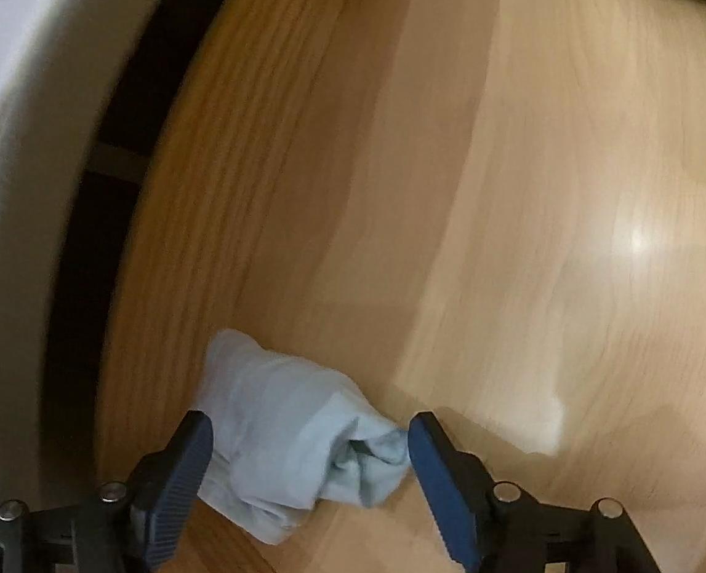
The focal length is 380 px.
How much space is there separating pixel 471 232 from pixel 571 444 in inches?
3.13

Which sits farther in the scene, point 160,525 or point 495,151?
point 495,151

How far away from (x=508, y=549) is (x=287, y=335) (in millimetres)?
141

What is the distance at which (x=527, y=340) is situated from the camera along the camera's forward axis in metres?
0.11

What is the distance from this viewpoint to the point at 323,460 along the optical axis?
11.7 cm

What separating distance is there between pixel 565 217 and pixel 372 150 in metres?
0.09

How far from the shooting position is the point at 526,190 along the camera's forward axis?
0.390 feet

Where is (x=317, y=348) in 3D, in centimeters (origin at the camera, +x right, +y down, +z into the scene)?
(-1.6, 2.7, 16.6)

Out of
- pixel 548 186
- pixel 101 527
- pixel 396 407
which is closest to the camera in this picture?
pixel 101 527

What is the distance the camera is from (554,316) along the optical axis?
4.22 inches

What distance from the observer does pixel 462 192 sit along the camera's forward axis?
135 mm

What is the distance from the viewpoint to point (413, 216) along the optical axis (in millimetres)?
147

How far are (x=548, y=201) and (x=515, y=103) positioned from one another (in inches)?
1.71

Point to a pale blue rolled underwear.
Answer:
[290,443]

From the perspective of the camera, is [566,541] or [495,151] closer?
[566,541]

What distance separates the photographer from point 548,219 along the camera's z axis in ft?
0.37

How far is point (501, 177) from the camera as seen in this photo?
0.13 m

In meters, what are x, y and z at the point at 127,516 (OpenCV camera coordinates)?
(-0.047, 0.049, 0.059)
